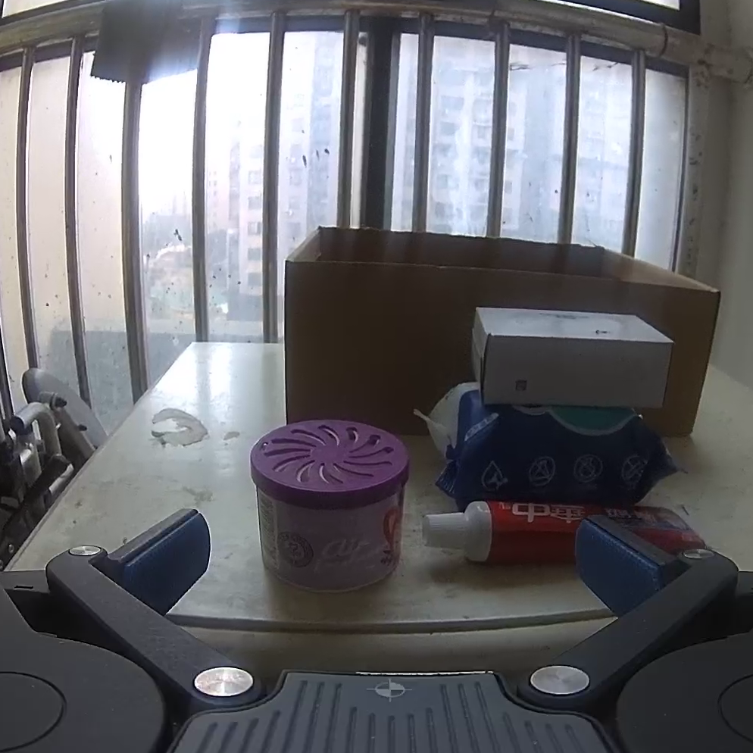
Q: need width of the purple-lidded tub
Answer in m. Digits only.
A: 0.06
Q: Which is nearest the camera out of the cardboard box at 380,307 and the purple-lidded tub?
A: purple-lidded tub
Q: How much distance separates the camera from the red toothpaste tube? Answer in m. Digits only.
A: 0.23
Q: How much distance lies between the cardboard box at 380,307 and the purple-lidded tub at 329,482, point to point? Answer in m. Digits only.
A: 0.15
